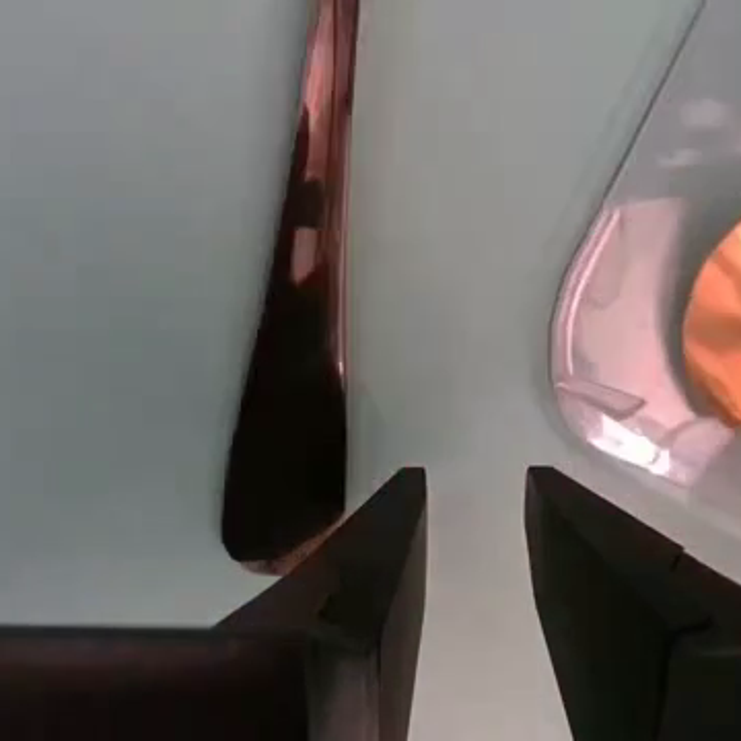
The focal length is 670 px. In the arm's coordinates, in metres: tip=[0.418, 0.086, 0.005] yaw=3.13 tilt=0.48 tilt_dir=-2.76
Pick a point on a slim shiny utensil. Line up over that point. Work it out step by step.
Slim shiny utensil: pixel (285, 490)
Where the gripper would land: (429, 466)
Error right in the picture ≈ -0.028 m
Error up in the picture ≈ 0.000 m
Picture right, in the arm's axes = (cos(yaw), sin(yaw)) = (cos(3.13), sin(3.13)) = (-1.000, 0.012)
Picture up, in the arm's axes = (-sin(yaw), cos(yaw)) = (-0.012, -1.000)
Move = error right * picture right + error up * picture up = -0.028 * (-1.000, 0.012) + 0.000 * (-0.012, -1.000) = (0.028, 0.000) m
Target = tip + move = (0.418, 0.086) + (0.028, 0.000) = (0.446, 0.086) m
Length of the move = sqrt(0.028^2 + 0.000^2) = 0.028 m
Lined up to begin with (within 0.02 m)? 0.028 >= 0.02, so no
